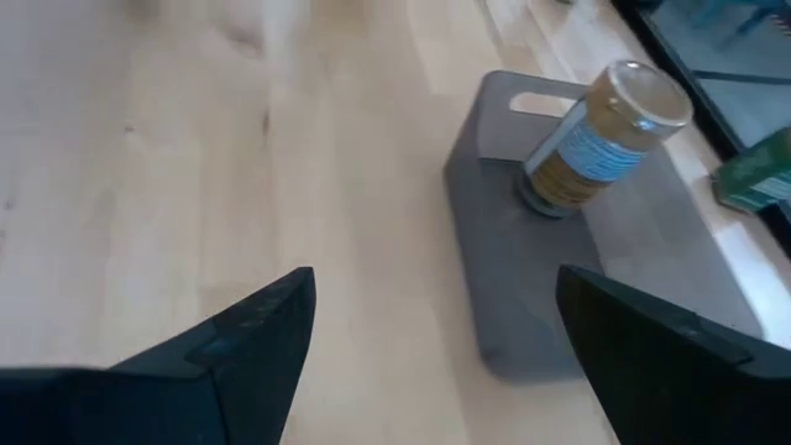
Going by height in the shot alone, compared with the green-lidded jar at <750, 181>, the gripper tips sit lower.
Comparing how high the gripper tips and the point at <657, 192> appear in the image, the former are lower.
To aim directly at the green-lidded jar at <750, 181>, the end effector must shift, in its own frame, down.
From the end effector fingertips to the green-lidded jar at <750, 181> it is 42.6cm.
